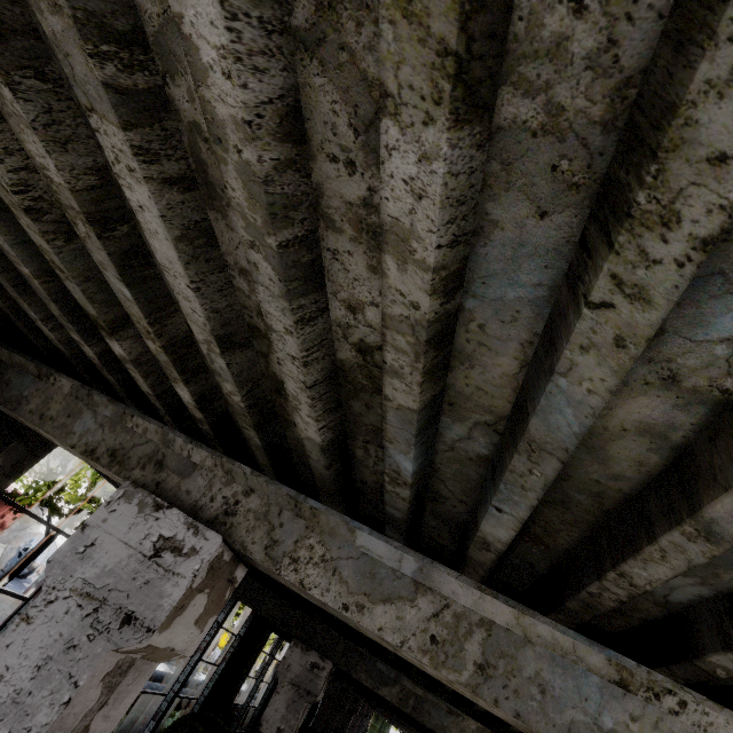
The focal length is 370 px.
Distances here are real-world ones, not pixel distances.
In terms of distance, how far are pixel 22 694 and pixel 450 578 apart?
2.03 metres

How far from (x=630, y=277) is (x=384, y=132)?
2.00 ft

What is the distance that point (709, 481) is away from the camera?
107 centimetres

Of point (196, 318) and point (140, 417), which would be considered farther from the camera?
point (140, 417)

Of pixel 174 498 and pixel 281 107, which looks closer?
pixel 281 107

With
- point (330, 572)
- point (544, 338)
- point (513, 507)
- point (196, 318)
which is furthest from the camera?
point (330, 572)

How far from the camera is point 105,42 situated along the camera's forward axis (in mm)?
1033

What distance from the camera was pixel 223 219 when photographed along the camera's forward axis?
1.44 metres

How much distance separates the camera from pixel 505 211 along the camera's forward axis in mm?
950

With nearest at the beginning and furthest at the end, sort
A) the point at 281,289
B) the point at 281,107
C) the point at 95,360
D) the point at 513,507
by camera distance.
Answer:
the point at 281,107
the point at 281,289
the point at 513,507
the point at 95,360

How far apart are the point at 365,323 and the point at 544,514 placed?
50.3 inches

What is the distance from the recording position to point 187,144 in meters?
1.28

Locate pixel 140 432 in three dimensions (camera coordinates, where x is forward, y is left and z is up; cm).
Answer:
(266, 164, -48)

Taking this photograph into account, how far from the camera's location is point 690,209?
651 millimetres

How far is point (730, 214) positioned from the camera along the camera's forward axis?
2.07 ft

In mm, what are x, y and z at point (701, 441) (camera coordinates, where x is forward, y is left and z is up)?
(1110, -1015, -227)

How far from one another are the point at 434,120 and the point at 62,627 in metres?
2.67

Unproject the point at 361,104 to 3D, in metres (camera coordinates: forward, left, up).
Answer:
(0.94, 0.01, 0.67)

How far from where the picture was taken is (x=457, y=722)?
5844 mm

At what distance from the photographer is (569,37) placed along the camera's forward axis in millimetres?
695

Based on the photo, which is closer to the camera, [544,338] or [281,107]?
[281,107]

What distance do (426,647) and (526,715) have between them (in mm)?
481

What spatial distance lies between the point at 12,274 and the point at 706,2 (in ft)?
12.2
